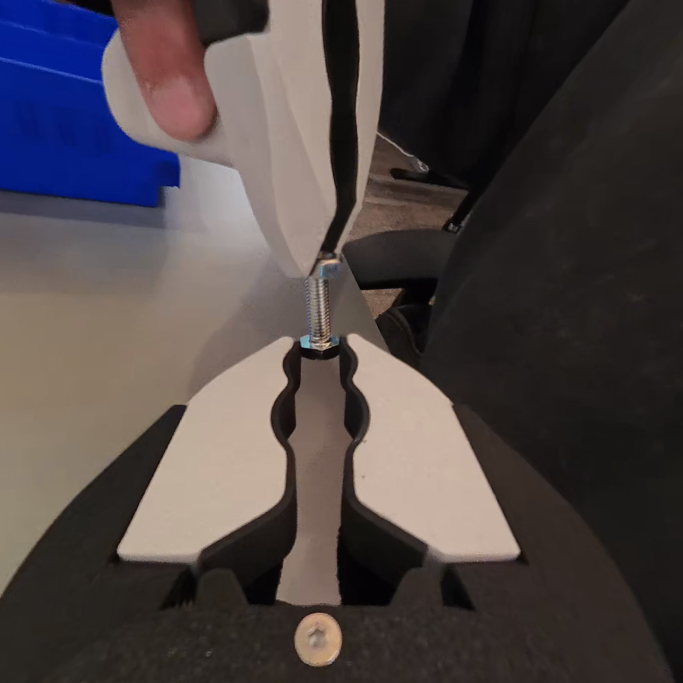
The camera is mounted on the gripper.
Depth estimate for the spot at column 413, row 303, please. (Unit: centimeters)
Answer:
Roughly 57.6 cm from the viewpoint.
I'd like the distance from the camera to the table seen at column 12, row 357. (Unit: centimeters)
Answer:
About 23.4 cm from the camera.
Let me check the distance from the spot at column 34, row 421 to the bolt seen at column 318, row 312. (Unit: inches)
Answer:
It comes to 7.9 in.
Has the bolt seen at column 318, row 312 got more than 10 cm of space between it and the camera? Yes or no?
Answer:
Yes.
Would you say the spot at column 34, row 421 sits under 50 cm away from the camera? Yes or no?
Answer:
Yes.
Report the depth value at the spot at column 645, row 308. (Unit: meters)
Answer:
Looks like 0.241 m.
